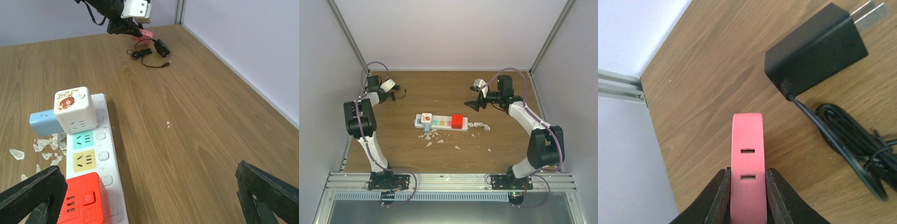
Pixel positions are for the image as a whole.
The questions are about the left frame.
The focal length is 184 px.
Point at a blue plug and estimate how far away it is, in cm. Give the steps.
Position in the image: (43, 122)
Edge pixels: (31, 125), (57, 120)
Size in pixels = sqrt((57 - 31)^2 + (125 - 120)^2) = 26 px
Real size ≈ 4.1 cm
Distance from the camera = focal length * real size / size in pixels = 184 * 4.1 / 26 = 29.0 cm
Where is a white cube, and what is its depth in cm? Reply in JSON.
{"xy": [75, 109], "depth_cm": 28.5}
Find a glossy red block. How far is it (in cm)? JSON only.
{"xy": [84, 202], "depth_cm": 19.2}
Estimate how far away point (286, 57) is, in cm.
39.7
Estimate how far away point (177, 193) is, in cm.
29.3
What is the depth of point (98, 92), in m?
0.446
